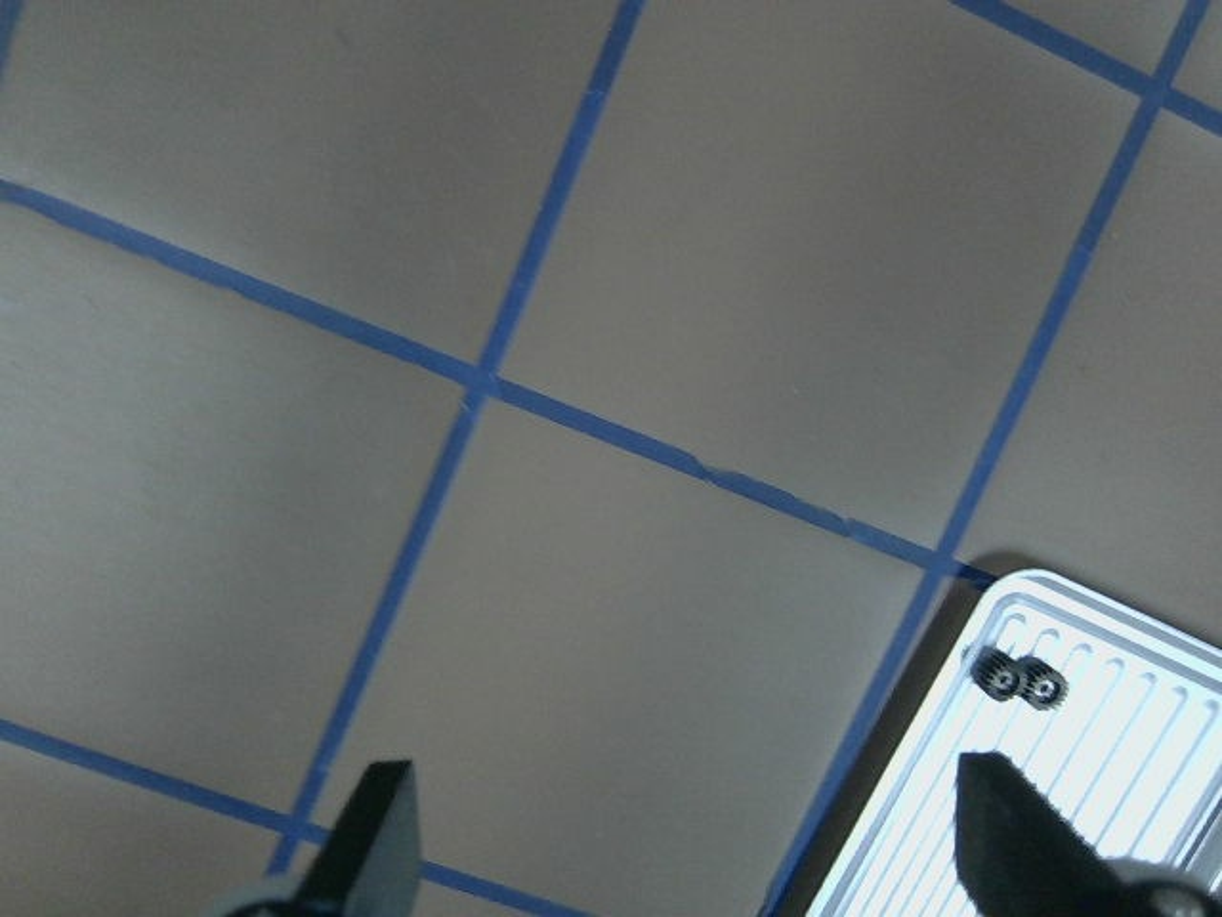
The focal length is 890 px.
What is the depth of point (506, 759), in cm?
43.6
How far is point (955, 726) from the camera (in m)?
0.446
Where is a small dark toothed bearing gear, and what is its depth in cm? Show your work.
Location: (1045, 688)
Edges: (1039, 660), (1048, 709)
Span in the image = √((1048 - 1039)² + (709 - 660)²) = 50 px
Physical span ≈ 2.6 cm
Distance from the camera = focal length × physical span / span in the image = 890 × 2.6 / 50 = 46.3 cm
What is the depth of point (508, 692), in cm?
43.0
